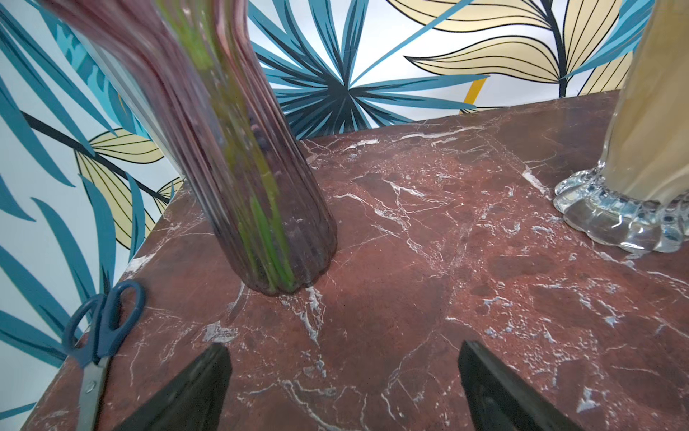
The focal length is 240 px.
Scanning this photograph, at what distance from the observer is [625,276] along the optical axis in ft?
0.613

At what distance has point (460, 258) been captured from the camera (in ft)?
0.719

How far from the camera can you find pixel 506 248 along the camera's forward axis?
8.63 inches

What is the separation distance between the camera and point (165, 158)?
16.98 inches

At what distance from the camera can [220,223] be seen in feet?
0.550

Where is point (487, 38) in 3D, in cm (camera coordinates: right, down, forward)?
(20.8, -23.8, 34.8)

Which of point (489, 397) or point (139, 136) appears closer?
point (489, 397)

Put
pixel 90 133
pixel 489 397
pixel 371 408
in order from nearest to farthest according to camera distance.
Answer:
pixel 489 397 < pixel 371 408 < pixel 90 133

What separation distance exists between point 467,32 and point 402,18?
9.7 cm

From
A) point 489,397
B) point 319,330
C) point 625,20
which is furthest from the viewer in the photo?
point 625,20

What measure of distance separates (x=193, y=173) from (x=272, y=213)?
54 millimetres

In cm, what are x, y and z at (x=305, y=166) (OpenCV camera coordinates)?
(-3.1, -3.6, 19.1)

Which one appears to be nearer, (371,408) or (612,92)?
(371,408)

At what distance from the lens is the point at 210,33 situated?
0.104 metres

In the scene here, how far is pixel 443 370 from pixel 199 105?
0.692 feet

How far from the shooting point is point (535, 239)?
0.220m

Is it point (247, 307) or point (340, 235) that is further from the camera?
point (340, 235)

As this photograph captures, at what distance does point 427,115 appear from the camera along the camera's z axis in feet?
1.367

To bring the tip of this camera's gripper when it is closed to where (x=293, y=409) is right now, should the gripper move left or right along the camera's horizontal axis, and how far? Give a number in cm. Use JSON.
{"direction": "left", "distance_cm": 3.5}

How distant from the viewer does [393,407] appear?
0.158 m

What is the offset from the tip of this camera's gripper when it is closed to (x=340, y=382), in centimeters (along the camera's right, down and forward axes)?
(-0.3, 6.1, 7.6)

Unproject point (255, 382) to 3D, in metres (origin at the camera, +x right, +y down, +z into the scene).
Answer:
(-0.066, 0.117, 0.179)

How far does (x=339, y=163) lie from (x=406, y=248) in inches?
6.49

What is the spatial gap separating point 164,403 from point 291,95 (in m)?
0.402

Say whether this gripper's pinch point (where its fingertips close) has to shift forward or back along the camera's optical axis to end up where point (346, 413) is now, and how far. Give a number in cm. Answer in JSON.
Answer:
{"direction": "forward", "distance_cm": 6.4}

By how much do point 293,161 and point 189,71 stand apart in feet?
0.260

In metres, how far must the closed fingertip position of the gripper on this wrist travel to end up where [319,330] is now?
0.111
